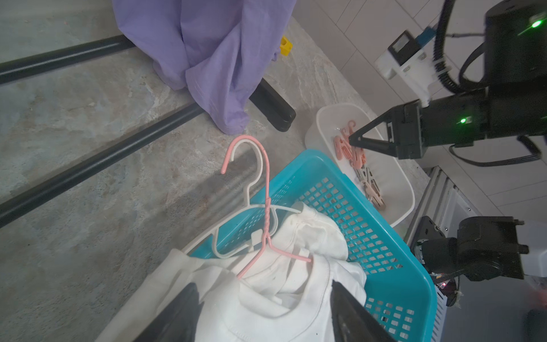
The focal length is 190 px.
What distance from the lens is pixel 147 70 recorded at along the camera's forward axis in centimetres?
33.3

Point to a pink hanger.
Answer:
(267, 183)

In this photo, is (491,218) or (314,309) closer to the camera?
(314,309)

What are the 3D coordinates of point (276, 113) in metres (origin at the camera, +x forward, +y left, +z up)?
(0.381, -0.020, 0.123)

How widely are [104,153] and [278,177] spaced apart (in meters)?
0.215

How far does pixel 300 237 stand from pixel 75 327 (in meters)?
0.260

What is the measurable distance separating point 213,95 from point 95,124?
0.562 ft

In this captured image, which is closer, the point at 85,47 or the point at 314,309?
the point at 314,309

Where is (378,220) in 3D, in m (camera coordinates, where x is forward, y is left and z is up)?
(0.273, -0.162, -0.055)

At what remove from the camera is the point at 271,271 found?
0.204 metres

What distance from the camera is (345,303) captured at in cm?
7.4

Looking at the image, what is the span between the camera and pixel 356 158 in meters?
0.440

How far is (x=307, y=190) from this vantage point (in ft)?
1.025

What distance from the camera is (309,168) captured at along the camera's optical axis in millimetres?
283

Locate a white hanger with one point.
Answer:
(247, 189)

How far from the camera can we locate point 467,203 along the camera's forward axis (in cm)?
57.1

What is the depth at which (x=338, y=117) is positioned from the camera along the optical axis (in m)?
0.448

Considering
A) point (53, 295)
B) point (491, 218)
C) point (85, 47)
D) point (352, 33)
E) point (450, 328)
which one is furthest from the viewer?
point (352, 33)

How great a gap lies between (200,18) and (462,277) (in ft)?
2.376
